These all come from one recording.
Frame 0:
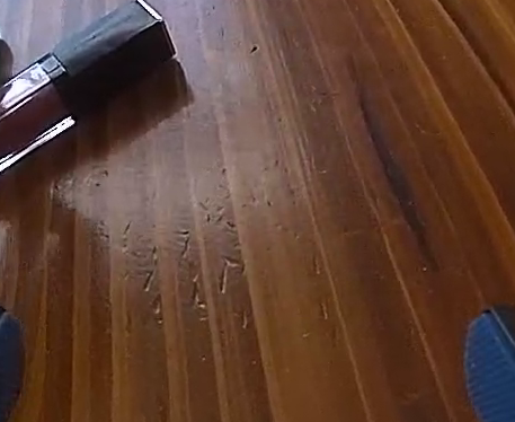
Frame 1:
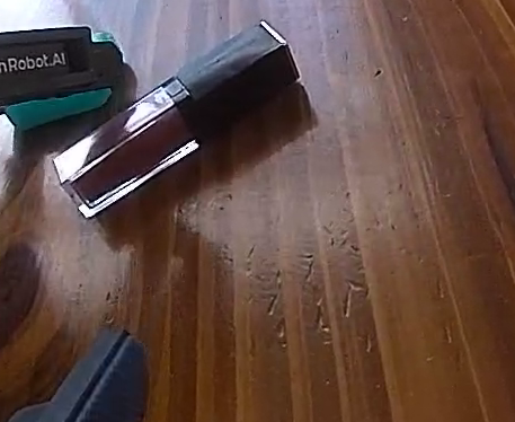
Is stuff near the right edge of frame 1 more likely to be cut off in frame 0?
No

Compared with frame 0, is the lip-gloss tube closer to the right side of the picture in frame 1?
Yes

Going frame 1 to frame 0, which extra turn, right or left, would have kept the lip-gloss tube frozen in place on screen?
Left

